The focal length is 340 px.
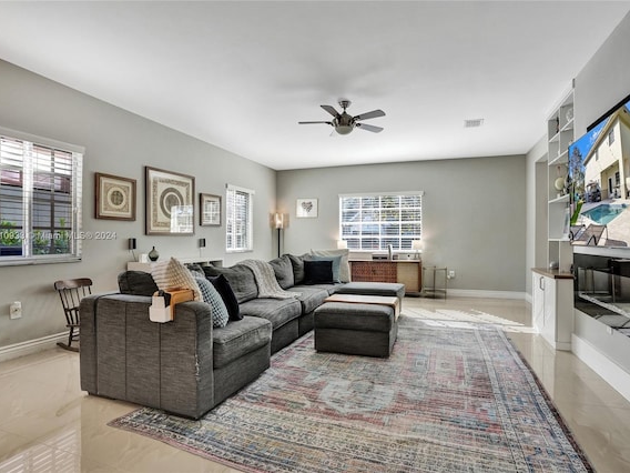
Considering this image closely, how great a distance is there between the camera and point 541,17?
2.49m

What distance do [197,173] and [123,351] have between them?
12.8 feet

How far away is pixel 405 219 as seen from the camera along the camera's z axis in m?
7.37

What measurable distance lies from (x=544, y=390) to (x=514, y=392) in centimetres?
26

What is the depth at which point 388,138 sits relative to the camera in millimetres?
5562

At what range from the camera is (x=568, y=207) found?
3.72 m

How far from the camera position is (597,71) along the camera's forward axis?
291 centimetres

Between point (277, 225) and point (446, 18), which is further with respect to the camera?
point (277, 225)

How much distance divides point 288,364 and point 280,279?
1.63 m

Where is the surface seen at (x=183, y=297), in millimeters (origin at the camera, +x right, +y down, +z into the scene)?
(-850, 392, 2272)

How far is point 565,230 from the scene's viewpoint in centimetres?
375

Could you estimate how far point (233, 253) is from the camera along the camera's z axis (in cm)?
667

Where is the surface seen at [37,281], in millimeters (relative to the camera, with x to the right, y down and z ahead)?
(-2810, 455, 3610)

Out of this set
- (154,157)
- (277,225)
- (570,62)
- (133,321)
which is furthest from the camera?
(277,225)

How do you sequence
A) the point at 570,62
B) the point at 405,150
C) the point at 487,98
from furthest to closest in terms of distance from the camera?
the point at 405,150 > the point at 487,98 > the point at 570,62

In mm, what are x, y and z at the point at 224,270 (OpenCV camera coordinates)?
(-958, 360, 3711)

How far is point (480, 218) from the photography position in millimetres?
6748

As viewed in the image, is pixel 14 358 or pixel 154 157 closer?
pixel 14 358

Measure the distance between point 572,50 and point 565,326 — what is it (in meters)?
2.65

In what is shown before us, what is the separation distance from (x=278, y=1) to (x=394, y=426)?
2921mm

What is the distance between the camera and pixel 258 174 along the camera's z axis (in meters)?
7.66

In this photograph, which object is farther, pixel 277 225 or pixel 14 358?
pixel 277 225

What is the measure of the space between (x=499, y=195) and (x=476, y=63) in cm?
410
